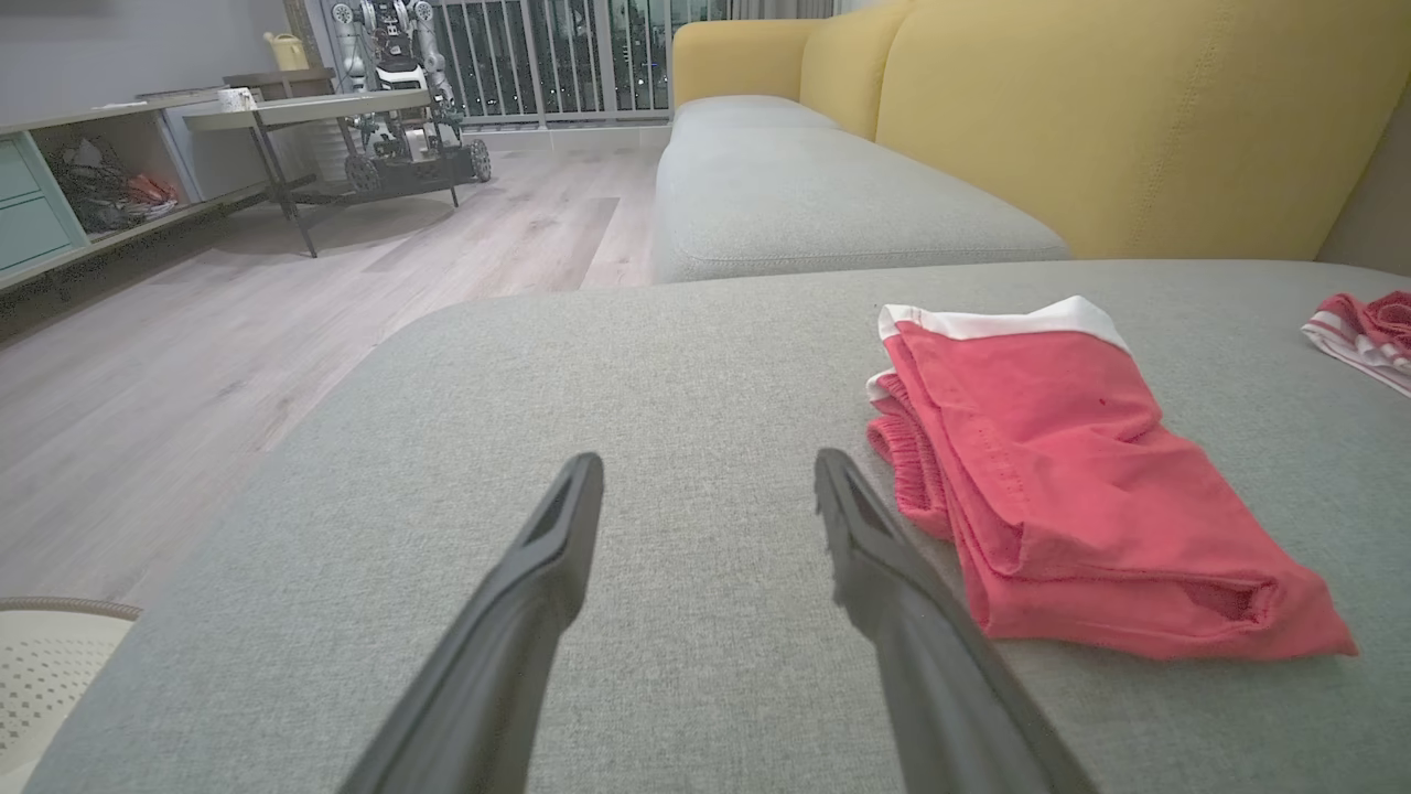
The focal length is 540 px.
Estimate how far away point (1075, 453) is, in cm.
22.5
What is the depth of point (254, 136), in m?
2.16
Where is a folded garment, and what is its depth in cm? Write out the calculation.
Location: (1058, 463)
Edge pixels: (909, 306), (1195, 657)
Size in the image = √((1195 - 909)² + (657 - 306)²) = 453 px
Actual size ≈ 17.2 cm
Depth = focal length × actual size / size in the image = 540 × 17.2 / 453 = 20.5 cm
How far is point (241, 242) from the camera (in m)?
2.09
